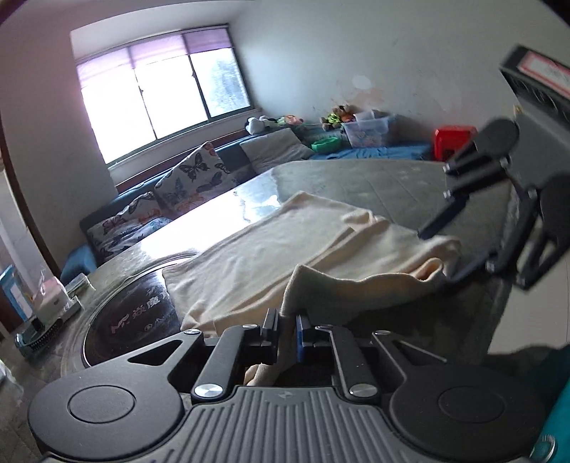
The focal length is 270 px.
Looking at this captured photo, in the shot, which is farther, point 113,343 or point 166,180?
point 166,180

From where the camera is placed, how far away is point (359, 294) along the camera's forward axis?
6.81 inches

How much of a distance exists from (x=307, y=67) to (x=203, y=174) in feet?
5.264

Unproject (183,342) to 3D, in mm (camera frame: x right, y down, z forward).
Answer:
(-37, 33, 86)

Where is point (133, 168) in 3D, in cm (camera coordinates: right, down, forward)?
(-161.6, -86.9, 236.3)

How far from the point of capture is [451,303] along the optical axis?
189 mm

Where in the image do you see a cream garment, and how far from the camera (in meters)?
(285, 249), 0.335 meters

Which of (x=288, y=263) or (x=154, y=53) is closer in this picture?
(x=288, y=263)

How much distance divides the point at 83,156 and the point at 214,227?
1.982 m

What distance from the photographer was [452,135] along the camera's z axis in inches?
55.84

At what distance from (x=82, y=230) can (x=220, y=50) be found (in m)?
2.815

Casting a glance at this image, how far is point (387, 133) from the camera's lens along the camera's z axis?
190.8 cm

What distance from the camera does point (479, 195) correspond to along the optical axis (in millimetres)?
313

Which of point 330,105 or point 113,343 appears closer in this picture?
point 113,343

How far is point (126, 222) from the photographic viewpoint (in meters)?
1.708

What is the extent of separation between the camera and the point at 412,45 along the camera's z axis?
1.455 m

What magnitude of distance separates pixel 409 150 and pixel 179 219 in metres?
1.761

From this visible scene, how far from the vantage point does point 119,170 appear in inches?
89.83
